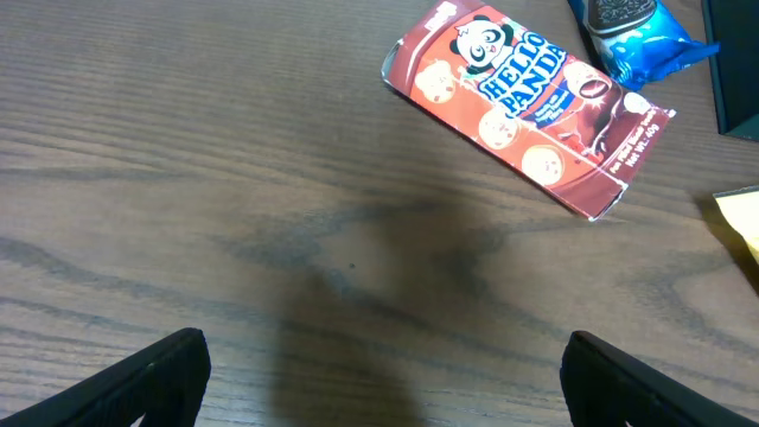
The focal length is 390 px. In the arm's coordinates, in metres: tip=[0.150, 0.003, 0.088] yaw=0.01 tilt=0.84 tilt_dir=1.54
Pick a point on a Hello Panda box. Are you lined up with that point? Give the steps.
Hello Panda box: at (528, 104)
Where the gripper would land if lowered straight down: (370, 360)
Gap right in the picture ≈ 0.078 m
Gap up in the picture ≈ 0.123 m
Picture right, in the arm's axes = (cos(yaw), sin(yaw)) = (cos(0.01), sin(0.01)) = (1.000, 0.010)
Picture up, in the arm's axes = (-sin(yaw), cos(yaw)) = (-0.010, 1.000)
Move = gap right × picture right + gap up × picture up = 0.078 × (1.000, 0.010) + 0.123 × (-0.010, 1.000) = (0.077, 0.124) m
Target = tip + move = (0.150, 0.003) + (0.077, 0.124) = (0.227, 0.127) m
Length of the move = √(0.077² + 0.124²) = 0.146 m
Lined up (within 0.02 m)? 0.146 ≥ 0.02, so no
